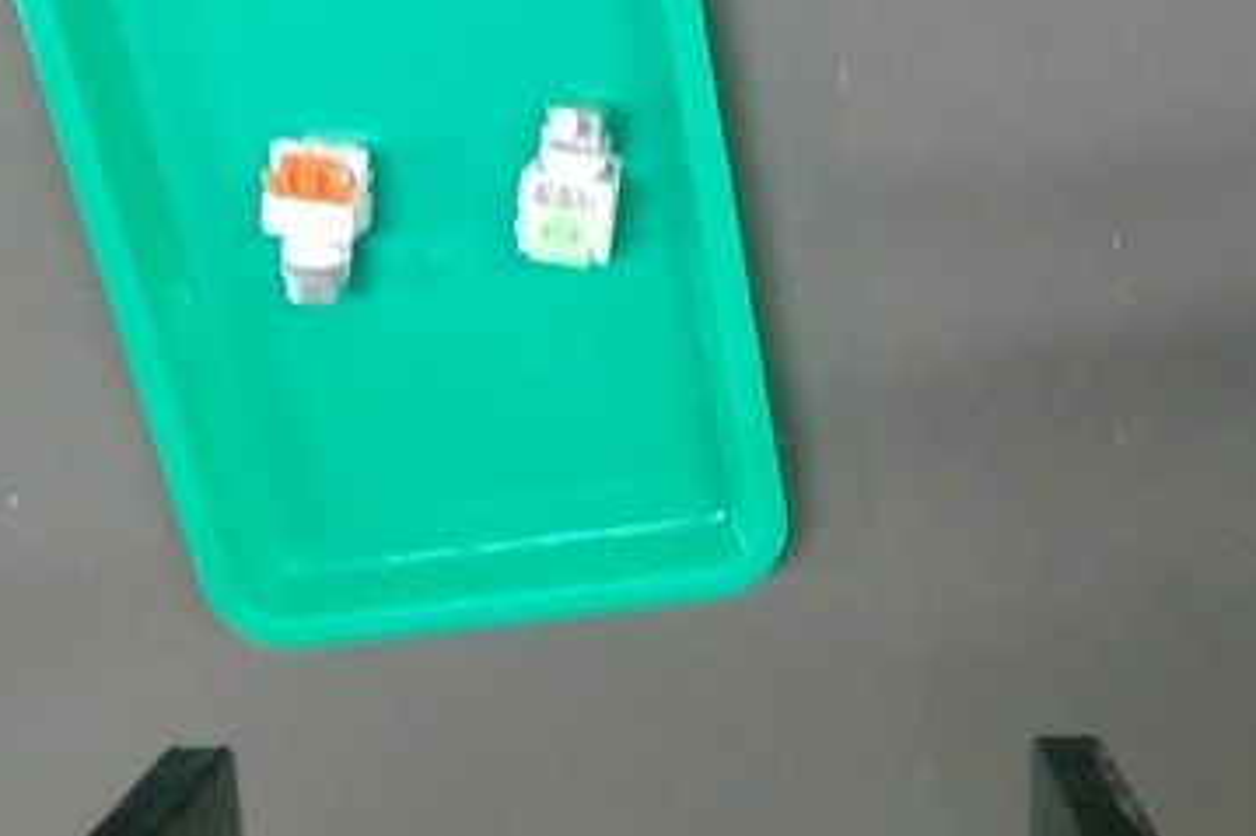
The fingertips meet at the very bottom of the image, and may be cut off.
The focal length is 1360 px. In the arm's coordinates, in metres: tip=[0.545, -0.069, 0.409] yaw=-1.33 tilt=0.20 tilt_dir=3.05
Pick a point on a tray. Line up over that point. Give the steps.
Tray: at (477, 414)
Spot straight below the gripper: (769, 194)
Offset right in the image ~ -0.130 m
Offset up in the image ~ -0.099 m
Image right, in the arm's axes = (cos(yaw), sin(yaw)) = (cos(-1.33), sin(-1.33)) = (0.238, -0.971)
Image up, in the arm's axes = (-sin(yaw), cos(yaw)) = (0.971, 0.238)
Move = offset right * image right + offset up * image up = -0.130 * (0.238, -0.971) + (-0.099) * (0.971, 0.238) = (-0.127, 0.103) m
New position = tip + move = (0.545, -0.069) + (-0.127, 0.103) = (0.418, 0.034) m
Length of the move = sqrt((-0.127)**2 + 0.103**2) = 0.164 m
Lined up to begin with (within 0.02 m)? 0.164 >= 0.02, so no
